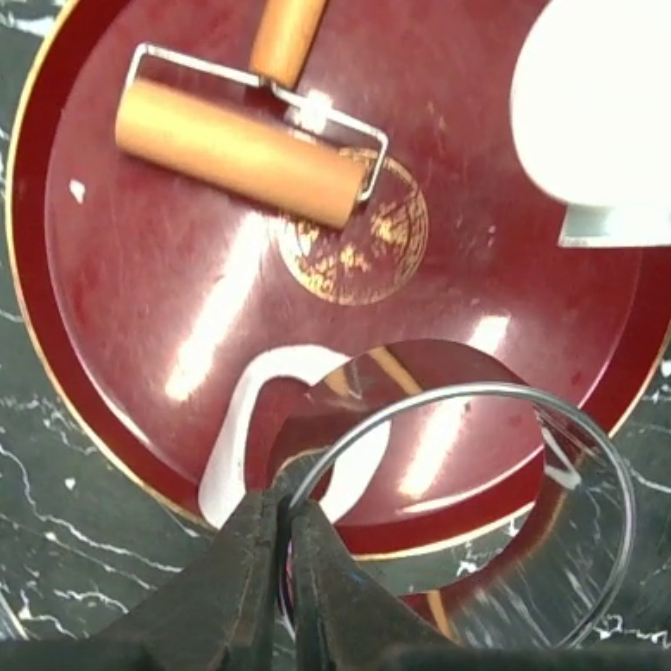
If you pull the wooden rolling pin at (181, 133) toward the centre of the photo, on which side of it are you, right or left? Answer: right
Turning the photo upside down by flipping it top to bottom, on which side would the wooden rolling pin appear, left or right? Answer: left
